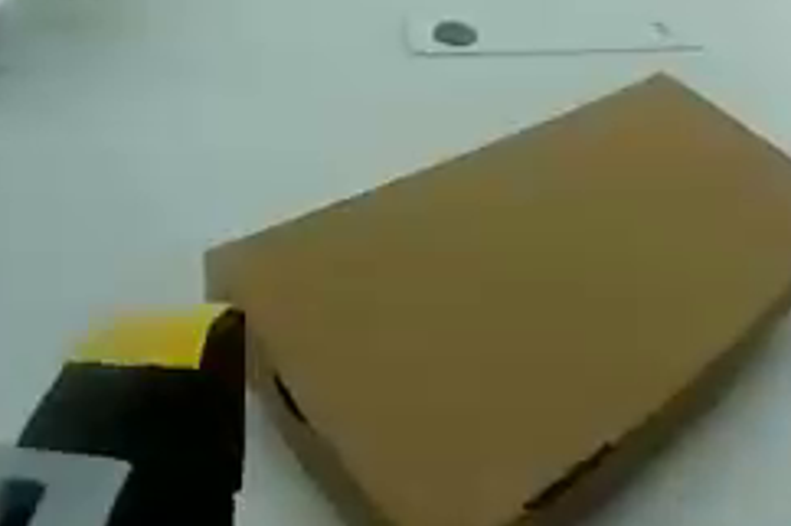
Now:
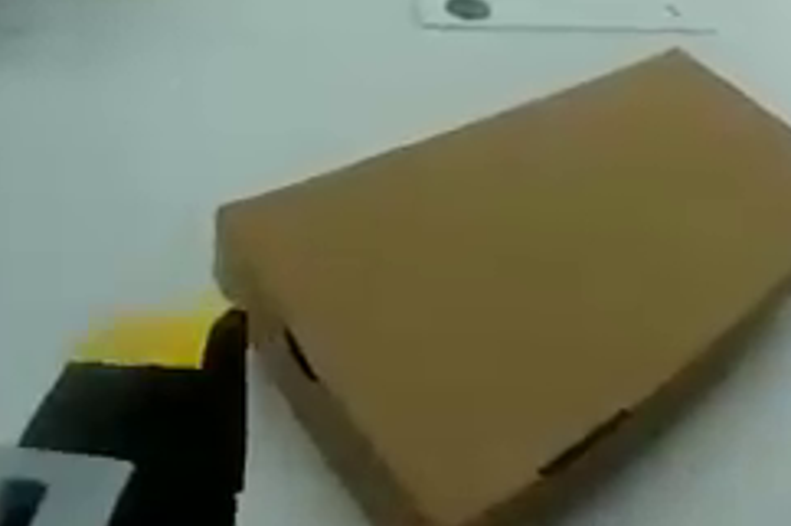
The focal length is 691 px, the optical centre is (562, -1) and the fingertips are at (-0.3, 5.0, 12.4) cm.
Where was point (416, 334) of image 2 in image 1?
[402, 371]
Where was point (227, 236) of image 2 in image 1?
[215, 279]
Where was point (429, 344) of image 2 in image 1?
[415, 381]
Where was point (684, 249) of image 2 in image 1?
[670, 278]
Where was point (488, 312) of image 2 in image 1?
[474, 347]
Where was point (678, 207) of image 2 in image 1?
[663, 234]
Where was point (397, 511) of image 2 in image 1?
out of view
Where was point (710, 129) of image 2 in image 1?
[698, 151]
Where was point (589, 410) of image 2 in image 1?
[576, 443]
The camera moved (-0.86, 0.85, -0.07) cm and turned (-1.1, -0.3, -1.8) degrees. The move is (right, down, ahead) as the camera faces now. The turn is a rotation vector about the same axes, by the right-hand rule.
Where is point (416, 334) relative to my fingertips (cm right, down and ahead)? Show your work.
In image 1: (402, 371)
Lens distortion: too large to triangulate
Depth ≈ 22.1 cm
Right of the camera ≈ -5.2 cm
Down from the camera ≈ 11.9 cm
From the fingertips = (right, down, depth) - fingertips = (-5.2, 11.9, 22.1) - (-0.3, 5.0, 12.4) = (-4.9, 6.9, 9.7) cm
If I closed now, would that point be between the fingertips? no
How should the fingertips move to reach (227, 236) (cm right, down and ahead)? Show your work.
In image 1: (215, 279)
Lens distortion: too large to triangulate
Depth ≈ 24.0 cm
Right of the camera ≈ -13.4 cm
Down from the camera ≈ 9.5 cm
From the fingertips = (right, down, depth) - fingertips = (-13.4, 9.5, 24.0) - (-0.3, 5.0, 12.4) = (-13.1, 4.5, 11.6) cm
If I closed now, would that point be between the fingertips? no
